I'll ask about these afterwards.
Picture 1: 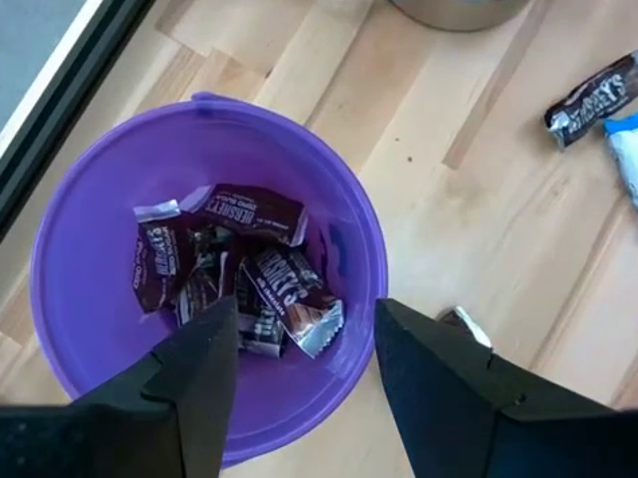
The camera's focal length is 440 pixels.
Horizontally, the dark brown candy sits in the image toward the right.
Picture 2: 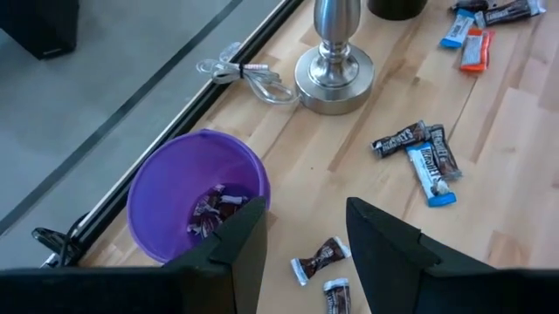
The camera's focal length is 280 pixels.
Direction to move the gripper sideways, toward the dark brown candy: right.
